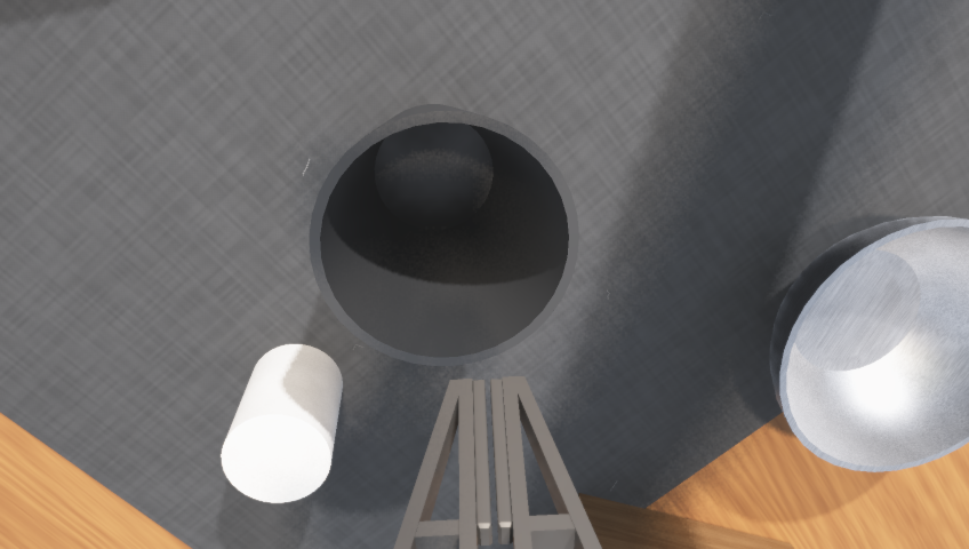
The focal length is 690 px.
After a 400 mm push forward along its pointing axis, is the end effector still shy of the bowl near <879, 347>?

No.

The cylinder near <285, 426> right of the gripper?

No.

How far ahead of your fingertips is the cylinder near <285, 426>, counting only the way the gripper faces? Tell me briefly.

About 83 mm.

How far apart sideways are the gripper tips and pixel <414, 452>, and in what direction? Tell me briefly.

Around 30 mm to the left.

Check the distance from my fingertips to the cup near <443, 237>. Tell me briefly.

161 mm from the fingertips.

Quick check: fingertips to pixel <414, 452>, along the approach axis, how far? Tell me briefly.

124 mm.

